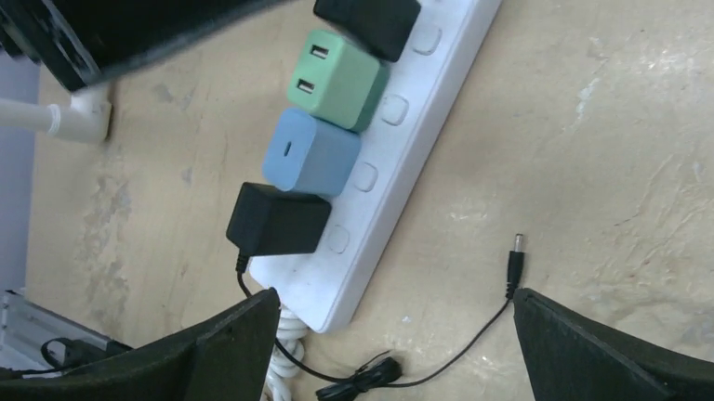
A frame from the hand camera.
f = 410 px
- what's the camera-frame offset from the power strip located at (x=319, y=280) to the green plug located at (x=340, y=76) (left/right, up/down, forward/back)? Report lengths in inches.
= right by 0.8 / up by 4.3 / back by 2.1
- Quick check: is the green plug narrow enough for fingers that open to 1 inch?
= no
